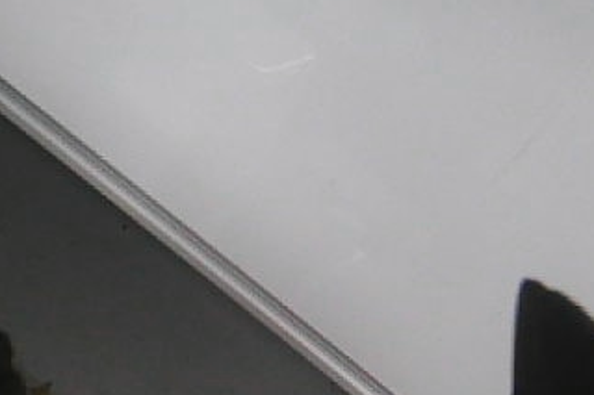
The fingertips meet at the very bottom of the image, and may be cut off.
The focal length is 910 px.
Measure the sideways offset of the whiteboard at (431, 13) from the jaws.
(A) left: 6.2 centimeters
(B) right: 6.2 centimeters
B
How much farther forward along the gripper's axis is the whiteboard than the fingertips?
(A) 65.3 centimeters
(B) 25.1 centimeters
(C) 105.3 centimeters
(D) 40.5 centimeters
B
